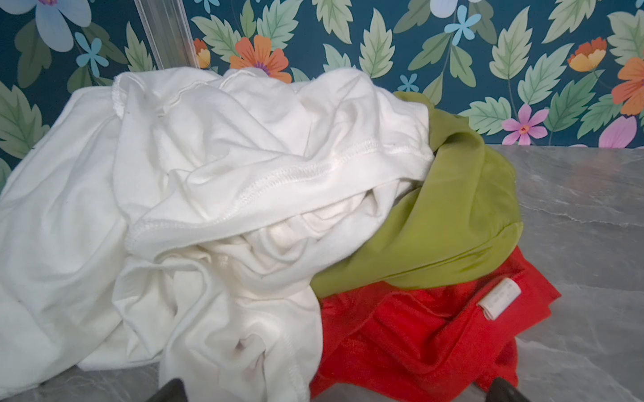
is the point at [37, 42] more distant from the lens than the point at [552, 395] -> yep
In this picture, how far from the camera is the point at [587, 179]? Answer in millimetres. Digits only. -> 320
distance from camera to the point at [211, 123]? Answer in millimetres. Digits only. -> 193
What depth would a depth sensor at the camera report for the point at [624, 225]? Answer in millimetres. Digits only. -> 260
